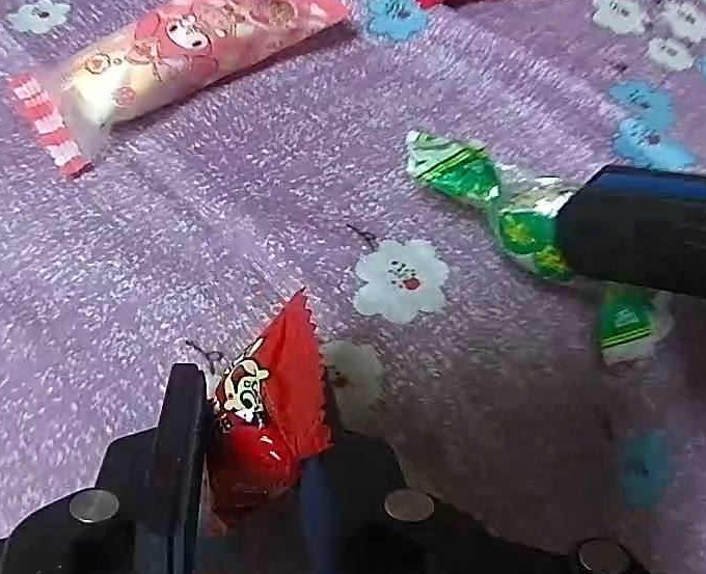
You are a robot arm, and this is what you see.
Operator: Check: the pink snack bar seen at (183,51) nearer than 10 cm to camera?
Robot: no
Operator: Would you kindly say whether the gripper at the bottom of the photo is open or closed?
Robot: The gripper is partly open, with a jaw on either side of an item.
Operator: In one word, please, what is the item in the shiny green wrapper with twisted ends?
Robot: Candy
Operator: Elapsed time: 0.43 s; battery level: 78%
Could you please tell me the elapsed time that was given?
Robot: The elapsed time given is 0.43 s.
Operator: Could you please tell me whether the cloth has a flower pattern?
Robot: Yes, it does.
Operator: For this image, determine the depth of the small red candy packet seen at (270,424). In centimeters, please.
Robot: 10.3 cm
